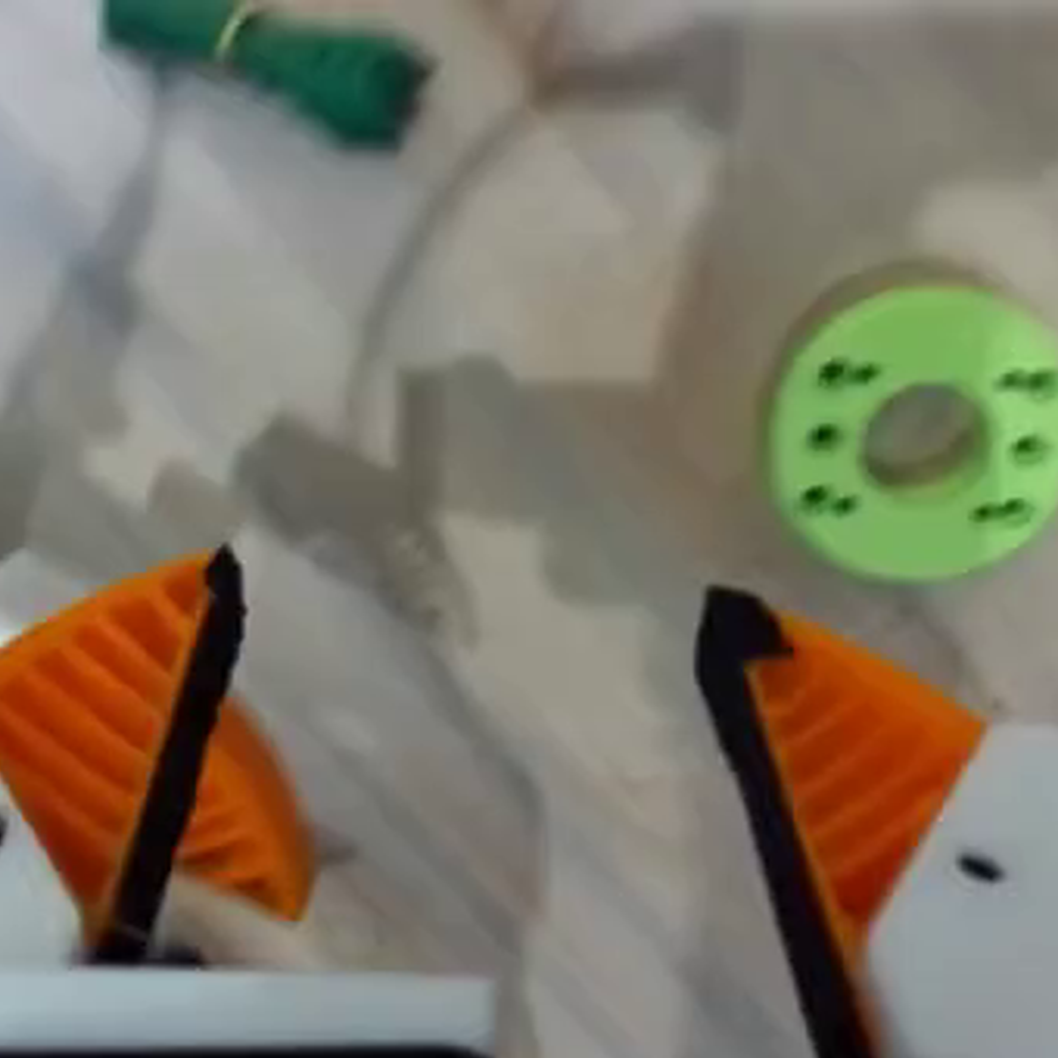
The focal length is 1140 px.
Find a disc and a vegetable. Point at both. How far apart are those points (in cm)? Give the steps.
Disc: pixel (922, 427), depth ≈ 35.0 cm
Vegetable: pixel (272, 51), depth ≈ 32.8 cm
Difference across the image ≈ 22.3 cm
Depth difference = 35.0 - 32.8 = 2.2 cm
Total distance = √(difference across the image² + depth difference²) = √(22.3² + 2.2²) = 22.4 cm
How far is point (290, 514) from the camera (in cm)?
40.3
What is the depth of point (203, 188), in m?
0.37
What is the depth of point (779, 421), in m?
0.34
